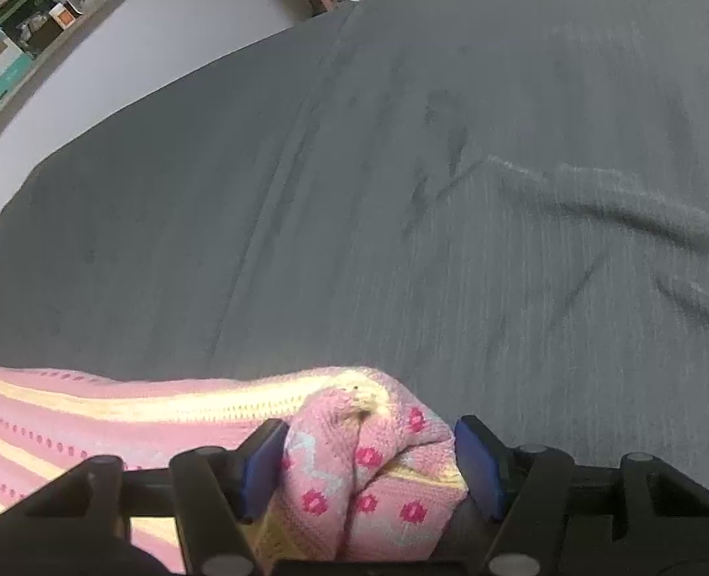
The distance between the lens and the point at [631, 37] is 8.1 in.
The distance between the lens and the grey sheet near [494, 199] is 7.5 in.
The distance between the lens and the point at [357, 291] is 8.0 in.
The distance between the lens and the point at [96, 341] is 11.8 in.
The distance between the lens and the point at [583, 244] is 6.3 in.
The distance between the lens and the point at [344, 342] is 7.6 in.
